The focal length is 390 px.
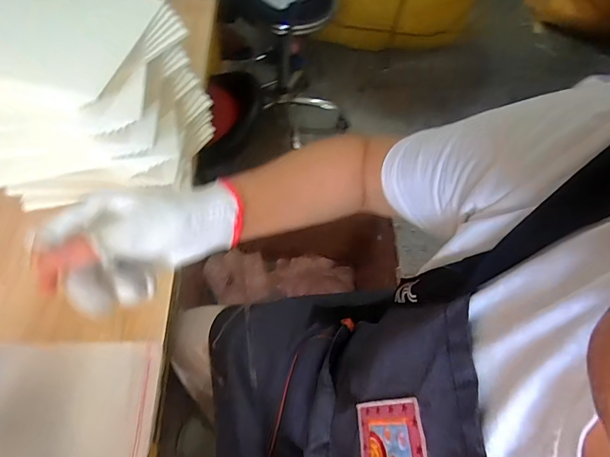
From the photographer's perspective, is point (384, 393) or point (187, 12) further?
point (187, 12)

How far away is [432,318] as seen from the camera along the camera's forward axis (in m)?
0.274

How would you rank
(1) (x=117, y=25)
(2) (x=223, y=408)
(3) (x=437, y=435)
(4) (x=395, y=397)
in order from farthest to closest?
(2) (x=223, y=408)
(1) (x=117, y=25)
(4) (x=395, y=397)
(3) (x=437, y=435)

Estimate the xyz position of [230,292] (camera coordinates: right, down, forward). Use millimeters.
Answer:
(-262, 221, 1332)

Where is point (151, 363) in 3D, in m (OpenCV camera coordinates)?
(-0.204, 0.179, 0.501)

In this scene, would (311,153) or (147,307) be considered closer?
(311,153)

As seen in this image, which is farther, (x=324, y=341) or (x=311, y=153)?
(x=324, y=341)

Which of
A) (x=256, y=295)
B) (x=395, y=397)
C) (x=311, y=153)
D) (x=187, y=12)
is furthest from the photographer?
(x=256, y=295)

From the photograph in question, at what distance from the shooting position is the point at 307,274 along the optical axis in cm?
136.5

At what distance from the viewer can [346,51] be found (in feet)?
6.606

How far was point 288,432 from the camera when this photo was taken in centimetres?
53.1

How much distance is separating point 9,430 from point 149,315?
0.198 metres

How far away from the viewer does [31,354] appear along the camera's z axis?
1.551 ft

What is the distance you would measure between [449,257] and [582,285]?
95 millimetres

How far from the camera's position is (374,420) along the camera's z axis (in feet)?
1.013

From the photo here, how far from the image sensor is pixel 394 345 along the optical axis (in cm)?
31.0

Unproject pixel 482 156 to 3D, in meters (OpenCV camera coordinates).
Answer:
(0.117, -0.048, 0.267)

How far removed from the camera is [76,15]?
1.549 ft

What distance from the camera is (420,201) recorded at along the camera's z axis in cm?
32.4

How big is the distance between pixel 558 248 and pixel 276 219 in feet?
0.730

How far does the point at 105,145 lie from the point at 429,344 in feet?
1.345

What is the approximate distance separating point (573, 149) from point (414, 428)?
0.197 metres

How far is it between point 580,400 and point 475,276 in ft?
0.285
